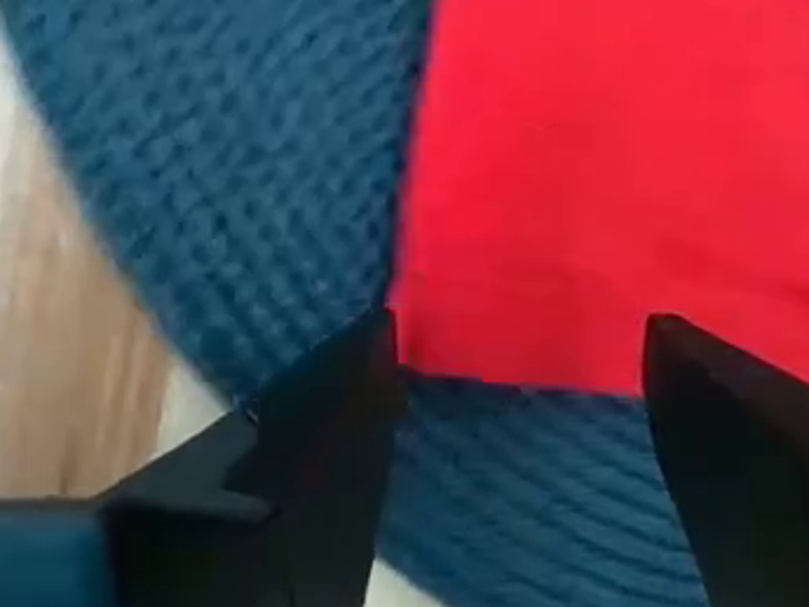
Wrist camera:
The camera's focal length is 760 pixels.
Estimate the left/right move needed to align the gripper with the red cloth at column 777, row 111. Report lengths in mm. 56 mm right.
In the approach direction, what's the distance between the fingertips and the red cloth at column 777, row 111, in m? 0.055 m.
